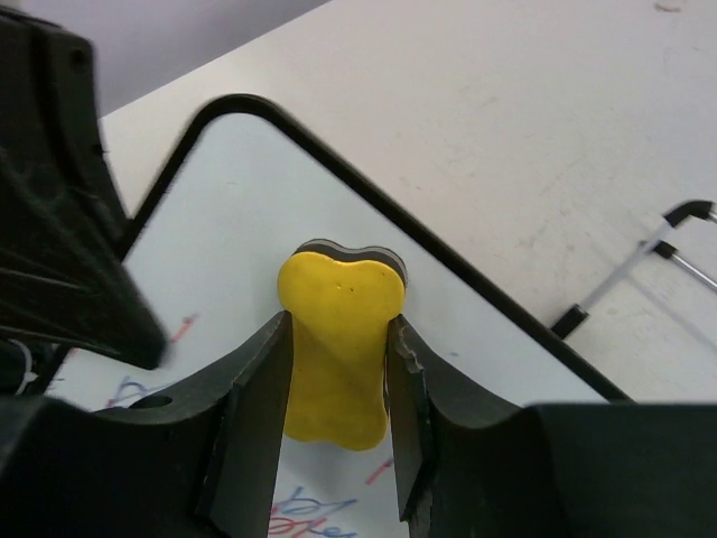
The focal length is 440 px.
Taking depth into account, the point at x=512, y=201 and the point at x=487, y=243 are 5.0 centimeters apart.
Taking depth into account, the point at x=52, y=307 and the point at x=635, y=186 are 42.8 centimeters apart.
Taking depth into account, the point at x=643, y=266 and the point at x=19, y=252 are 39.9 centimeters apart.
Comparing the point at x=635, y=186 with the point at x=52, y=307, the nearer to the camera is the point at x=52, y=307.
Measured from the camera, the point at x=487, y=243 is 37.6 centimeters away.
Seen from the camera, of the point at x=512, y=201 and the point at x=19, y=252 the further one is the point at x=512, y=201.
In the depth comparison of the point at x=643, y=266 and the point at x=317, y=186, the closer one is the point at x=317, y=186.
